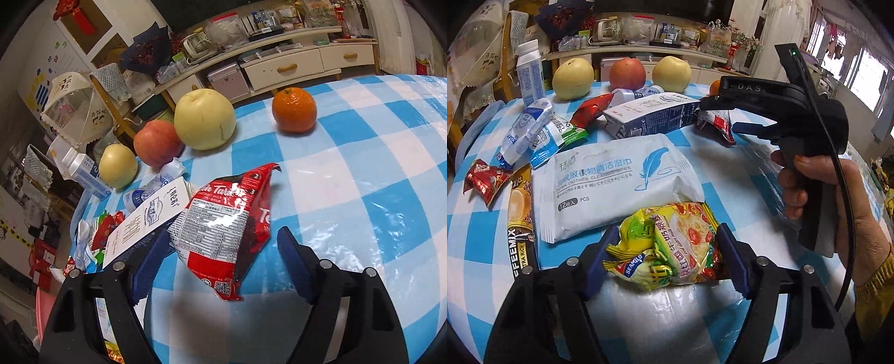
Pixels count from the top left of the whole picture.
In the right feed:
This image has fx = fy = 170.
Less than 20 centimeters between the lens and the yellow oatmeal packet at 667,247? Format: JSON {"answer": true}
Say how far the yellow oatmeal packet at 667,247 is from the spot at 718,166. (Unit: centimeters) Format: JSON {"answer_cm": 12.6}
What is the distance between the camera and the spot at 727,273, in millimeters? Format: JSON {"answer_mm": 99}
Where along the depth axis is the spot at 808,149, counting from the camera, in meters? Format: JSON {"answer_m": 0.110}
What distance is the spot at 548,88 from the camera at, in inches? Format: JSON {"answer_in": 37.5}
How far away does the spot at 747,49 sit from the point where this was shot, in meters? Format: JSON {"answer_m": 1.190}
